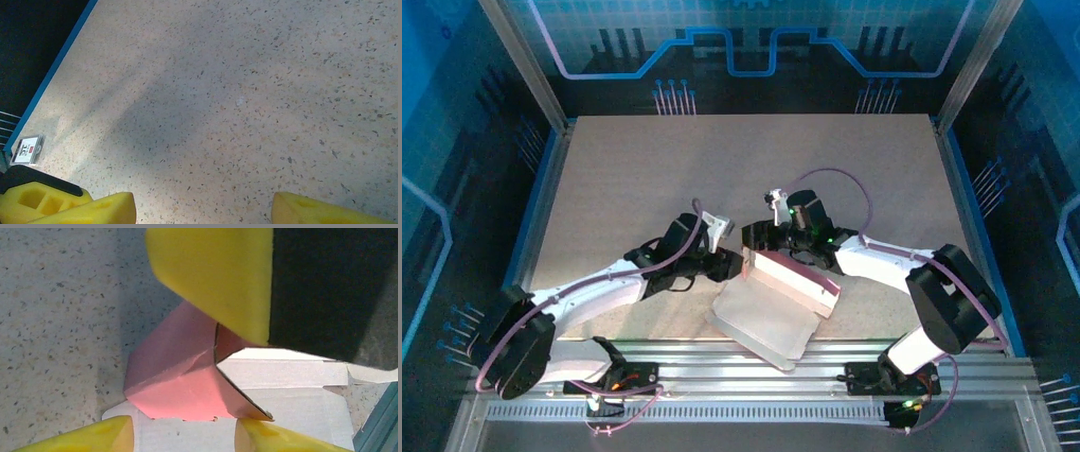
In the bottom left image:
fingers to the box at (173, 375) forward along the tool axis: 1.9 cm
